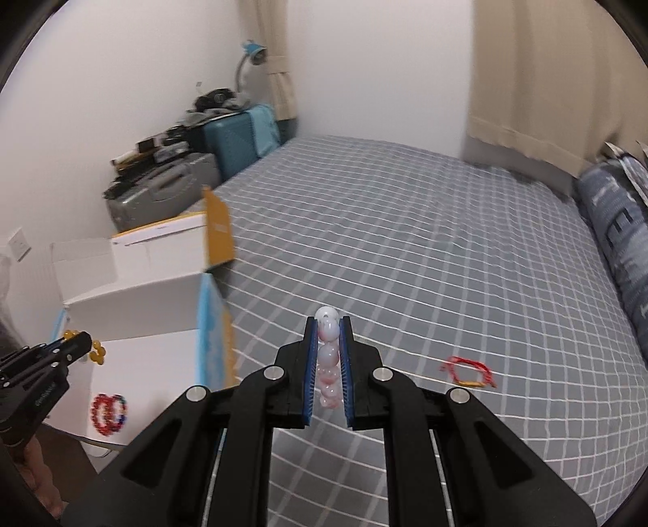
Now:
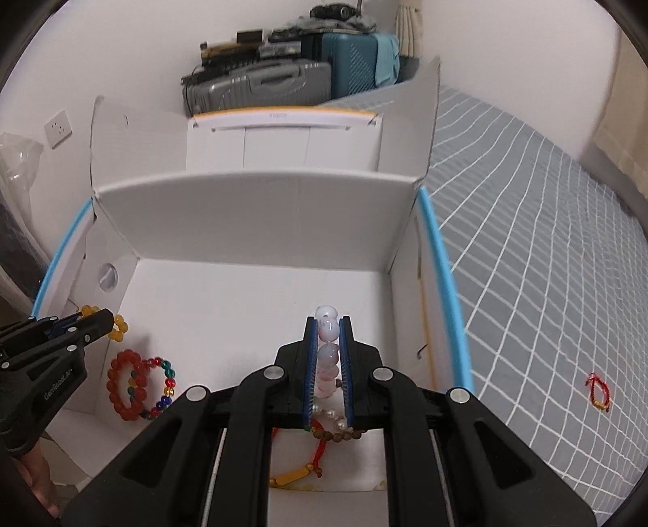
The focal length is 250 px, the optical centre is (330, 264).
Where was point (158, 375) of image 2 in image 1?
[118, 404]
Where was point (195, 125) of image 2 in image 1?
[115, 243]
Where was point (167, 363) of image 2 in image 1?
[121, 396]
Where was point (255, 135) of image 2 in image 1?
[152, 244]
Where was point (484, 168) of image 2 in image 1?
[339, 209]
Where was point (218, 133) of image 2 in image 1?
[130, 247]
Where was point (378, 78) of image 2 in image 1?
[259, 150]
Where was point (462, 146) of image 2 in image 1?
[322, 195]
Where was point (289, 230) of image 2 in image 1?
[163, 311]
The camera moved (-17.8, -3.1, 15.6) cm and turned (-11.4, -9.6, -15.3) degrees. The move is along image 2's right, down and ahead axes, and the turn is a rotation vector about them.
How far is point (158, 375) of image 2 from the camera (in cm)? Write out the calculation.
Same point in image 1: (118, 404)
Lens distortion: too large to triangulate
Depth ≈ 18.7 cm
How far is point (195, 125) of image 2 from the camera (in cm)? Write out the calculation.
Same point in image 1: (115, 243)
Lens distortion: too large to triangulate
Depth ≈ 35.6 cm
